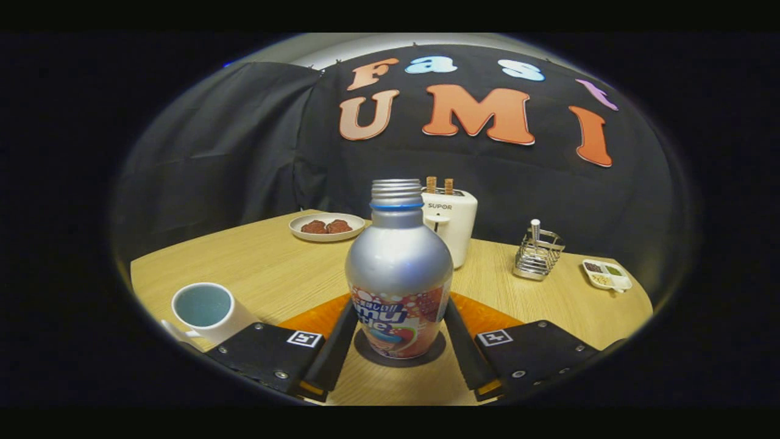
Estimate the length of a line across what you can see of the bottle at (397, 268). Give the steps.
Real span ~ 6.2 cm
Edge pixels: (345, 270), (452, 267)
Span in the image = sqrt((452 - 345)**2 + (270 - 267)**2) = 107 px
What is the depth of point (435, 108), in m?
0.62
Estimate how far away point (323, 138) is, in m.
0.89
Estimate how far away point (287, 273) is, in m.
0.32
